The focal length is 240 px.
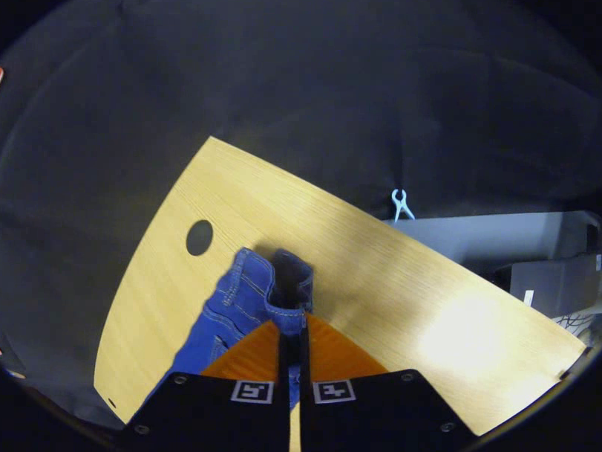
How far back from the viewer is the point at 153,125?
0.776 ft

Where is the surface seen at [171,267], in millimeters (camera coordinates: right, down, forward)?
(-184, 69, 301)

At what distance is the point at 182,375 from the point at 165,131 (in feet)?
1.05

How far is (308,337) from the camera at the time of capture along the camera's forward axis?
11.3 centimetres

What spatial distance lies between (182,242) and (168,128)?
0.18m

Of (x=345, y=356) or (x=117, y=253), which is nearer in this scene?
(x=345, y=356)

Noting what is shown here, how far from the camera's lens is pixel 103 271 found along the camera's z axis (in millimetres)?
293

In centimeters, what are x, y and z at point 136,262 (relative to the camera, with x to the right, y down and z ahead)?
(-29.3, 7.7, 34.7)

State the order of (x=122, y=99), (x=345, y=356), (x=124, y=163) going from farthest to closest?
(x=124, y=163)
(x=122, y=99)
(x=345, y=356)

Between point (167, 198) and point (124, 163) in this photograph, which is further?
point (167, 198)

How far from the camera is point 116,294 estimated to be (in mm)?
356

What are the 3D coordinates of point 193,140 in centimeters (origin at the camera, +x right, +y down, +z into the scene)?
(-16.8, -15.0, 32.3)

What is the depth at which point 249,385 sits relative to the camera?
6.4 cm

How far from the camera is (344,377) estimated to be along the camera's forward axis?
0.07 metres

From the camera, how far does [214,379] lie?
0.212 feet

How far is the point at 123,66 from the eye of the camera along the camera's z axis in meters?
0.14

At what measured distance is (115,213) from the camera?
0.27 meters

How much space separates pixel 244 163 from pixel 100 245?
26.5cm

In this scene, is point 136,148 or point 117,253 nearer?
point 136,148

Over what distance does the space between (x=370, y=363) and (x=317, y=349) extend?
0.03 metres

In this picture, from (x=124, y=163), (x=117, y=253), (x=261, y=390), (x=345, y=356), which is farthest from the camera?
(x=117, y=253)

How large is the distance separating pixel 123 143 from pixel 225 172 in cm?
15.1

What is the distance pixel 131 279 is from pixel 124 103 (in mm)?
332
